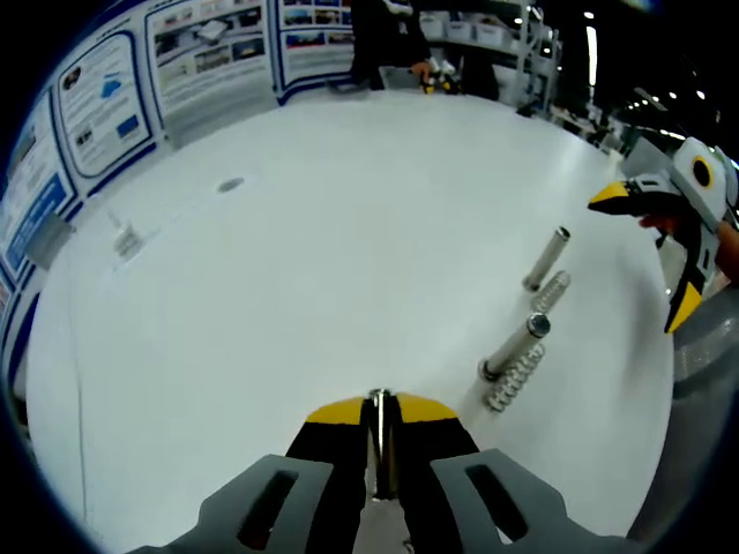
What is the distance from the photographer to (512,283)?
0.565 feet

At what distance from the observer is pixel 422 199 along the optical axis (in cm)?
24.3

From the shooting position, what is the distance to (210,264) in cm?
18.7

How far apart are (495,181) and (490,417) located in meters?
0.290

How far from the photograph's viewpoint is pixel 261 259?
7.48 inches

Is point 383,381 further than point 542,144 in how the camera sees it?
No

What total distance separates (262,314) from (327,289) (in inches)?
1.95

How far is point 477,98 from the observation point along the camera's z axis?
3.327ft

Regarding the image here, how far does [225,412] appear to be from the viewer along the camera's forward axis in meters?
0.112

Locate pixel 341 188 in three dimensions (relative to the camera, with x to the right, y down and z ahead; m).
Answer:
(-0.036, -0.104, 0.257)

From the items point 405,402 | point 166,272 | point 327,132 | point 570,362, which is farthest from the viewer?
point 327,132

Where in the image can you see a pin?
(377,425)

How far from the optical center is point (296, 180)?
274mm

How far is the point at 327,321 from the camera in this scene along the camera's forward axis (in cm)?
15.4

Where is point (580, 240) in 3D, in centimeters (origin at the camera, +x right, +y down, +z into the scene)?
(24.8, -5.0, 21.2)

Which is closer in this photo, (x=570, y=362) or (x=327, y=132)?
(x=570, y=362)

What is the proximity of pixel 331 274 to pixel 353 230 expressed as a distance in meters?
0.052

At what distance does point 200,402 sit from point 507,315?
0.710 feet
